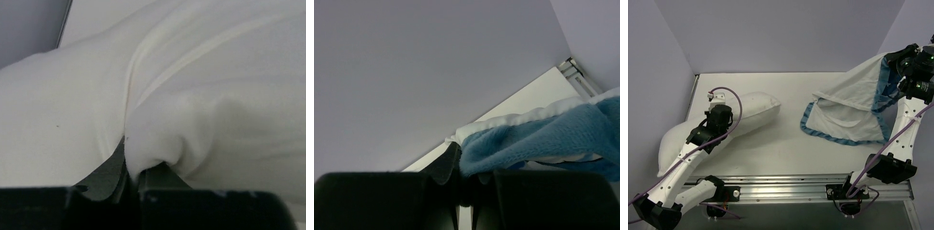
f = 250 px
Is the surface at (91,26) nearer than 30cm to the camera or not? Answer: nope
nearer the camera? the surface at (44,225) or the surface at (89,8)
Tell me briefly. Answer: The surface at (44,225).
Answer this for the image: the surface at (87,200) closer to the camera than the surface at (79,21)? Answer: yep
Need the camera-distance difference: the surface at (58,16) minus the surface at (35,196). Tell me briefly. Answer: Depth difference is 44.9cm.
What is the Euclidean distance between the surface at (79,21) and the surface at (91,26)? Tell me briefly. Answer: Looks like 3.0cm.
